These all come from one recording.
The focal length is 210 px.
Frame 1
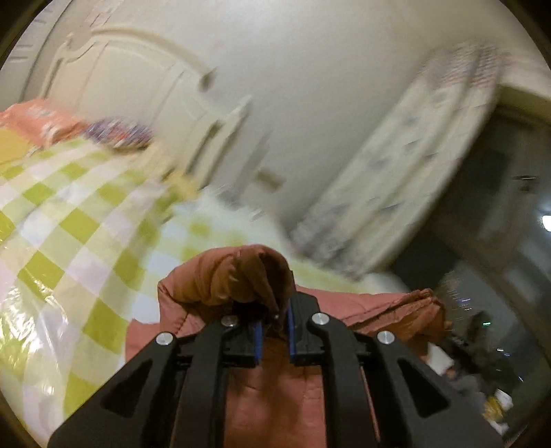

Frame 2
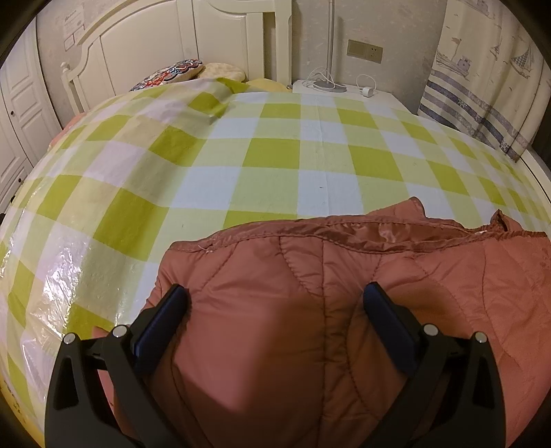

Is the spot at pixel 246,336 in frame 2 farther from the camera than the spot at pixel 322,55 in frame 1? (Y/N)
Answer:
N
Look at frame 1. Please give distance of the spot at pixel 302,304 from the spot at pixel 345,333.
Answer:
1.0 inches
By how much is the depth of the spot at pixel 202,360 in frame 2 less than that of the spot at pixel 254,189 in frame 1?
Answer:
49.8 inches
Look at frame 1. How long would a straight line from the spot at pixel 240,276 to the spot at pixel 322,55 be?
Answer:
58.2 inches
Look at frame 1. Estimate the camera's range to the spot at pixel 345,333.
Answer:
2.8 inches
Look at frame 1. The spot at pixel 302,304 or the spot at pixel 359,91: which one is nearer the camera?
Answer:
the spot at pixel 302,304
